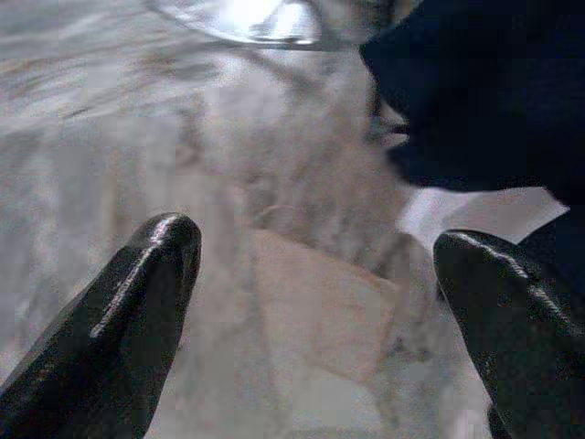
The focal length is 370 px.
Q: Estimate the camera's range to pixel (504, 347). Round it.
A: Close to 0.07 metres.
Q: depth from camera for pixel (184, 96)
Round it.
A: 1.01 metres or so.
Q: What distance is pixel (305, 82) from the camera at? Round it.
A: 1.02 metres from the camera.
